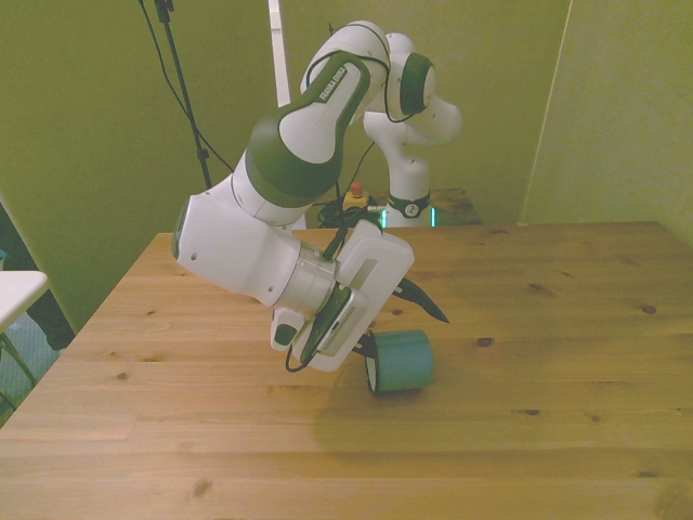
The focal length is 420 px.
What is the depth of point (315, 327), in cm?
52.1
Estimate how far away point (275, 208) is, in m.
0.462
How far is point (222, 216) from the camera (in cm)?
44.3
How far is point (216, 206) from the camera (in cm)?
44.9
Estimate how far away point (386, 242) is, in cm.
48.1
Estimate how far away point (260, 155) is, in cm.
41.6
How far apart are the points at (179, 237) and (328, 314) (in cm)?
19.4
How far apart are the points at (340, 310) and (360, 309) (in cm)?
2.4
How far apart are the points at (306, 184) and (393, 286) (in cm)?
16.7
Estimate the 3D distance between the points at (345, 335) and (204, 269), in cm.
19.2
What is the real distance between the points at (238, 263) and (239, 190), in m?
0.088
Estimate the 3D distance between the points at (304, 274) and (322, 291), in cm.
2.8
